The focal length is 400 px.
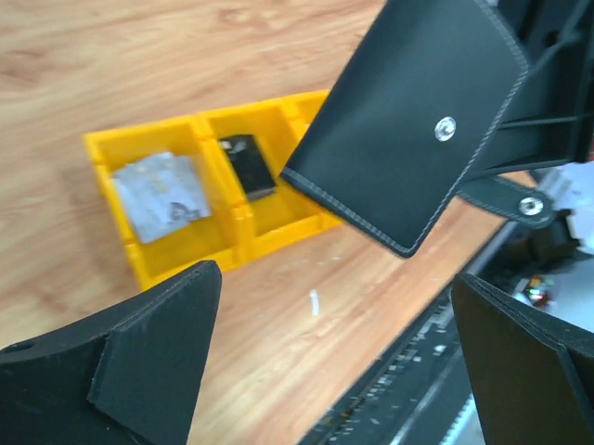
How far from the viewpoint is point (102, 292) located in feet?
1.476

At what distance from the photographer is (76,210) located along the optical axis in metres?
0.473

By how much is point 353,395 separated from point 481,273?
30.2 cm

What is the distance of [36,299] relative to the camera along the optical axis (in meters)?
0.428

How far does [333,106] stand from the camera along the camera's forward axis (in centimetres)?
14.7

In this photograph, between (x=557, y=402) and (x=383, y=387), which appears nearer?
(x=557, y=402)

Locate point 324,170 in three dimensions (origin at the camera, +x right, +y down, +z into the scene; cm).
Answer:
(1.0, -1.9, 14.5)

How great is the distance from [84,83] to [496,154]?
1.710ft

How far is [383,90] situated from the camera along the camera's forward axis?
14.5cm

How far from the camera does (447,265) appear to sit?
620 mm

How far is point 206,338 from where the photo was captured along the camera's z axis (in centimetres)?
13.9

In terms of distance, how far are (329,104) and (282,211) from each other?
0.411 meters

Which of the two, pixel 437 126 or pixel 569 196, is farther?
pixel 569 196

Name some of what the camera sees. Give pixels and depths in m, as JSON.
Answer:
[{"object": "small metal snap", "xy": [445, 128], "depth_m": 0.152}]

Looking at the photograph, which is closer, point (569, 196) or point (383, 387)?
point (383, 387)

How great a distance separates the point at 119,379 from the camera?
0.085 m

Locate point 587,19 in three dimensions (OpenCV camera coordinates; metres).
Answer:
(0.138, -0.097, 0.177)

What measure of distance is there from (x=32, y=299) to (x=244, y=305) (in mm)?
215
